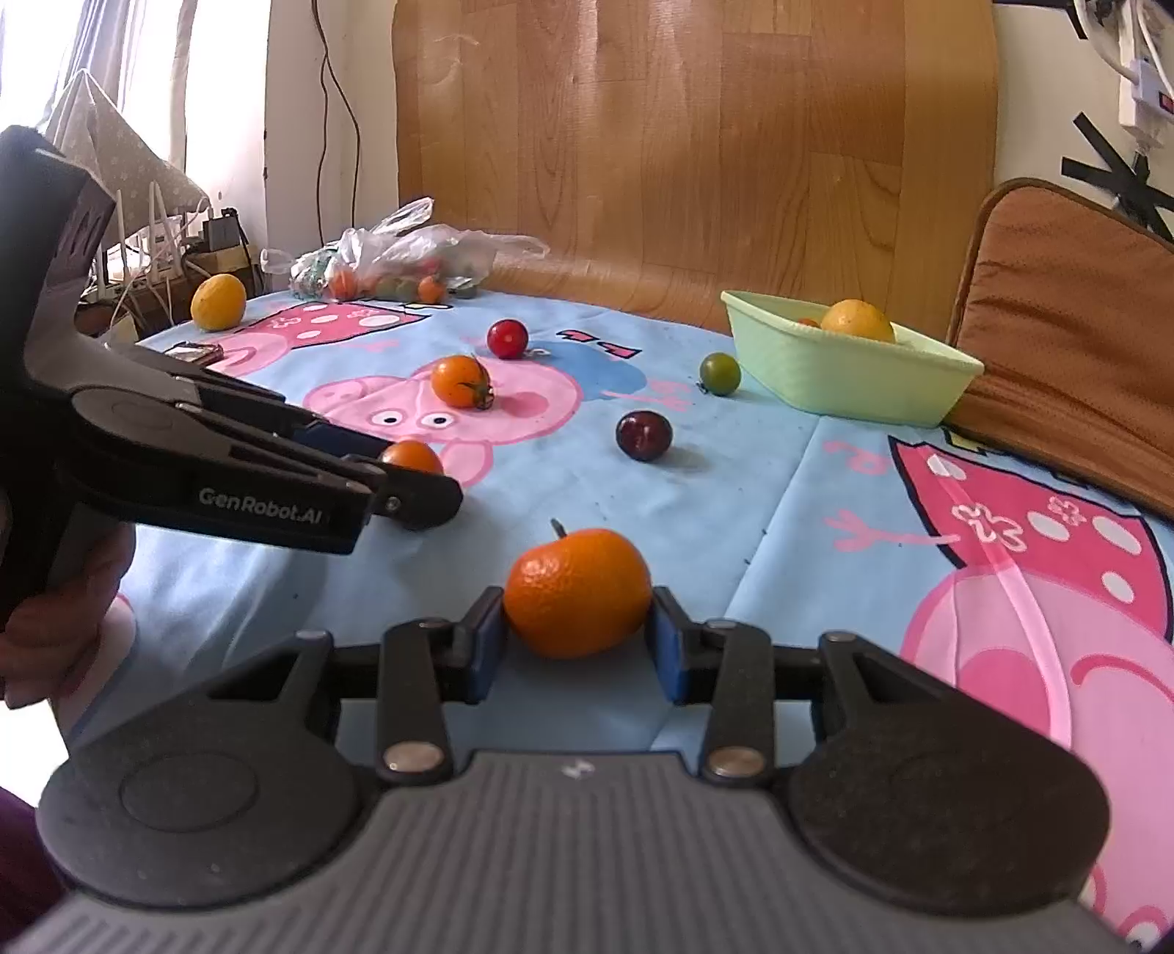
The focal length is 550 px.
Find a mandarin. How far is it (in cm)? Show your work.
Location: (577, 591)
Endpoints: (519, 636), (639, 551)
Apparent size = √((639 - 519)² + (636 - 551)²) = 147 px
True size ≈ 3.5 cm
Depth = focal length × true size / apparent size = 550 × 3.5 / 147 = 13.1 cm
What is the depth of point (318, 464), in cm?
14.4
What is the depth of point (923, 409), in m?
0.312
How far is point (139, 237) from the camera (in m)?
0.662
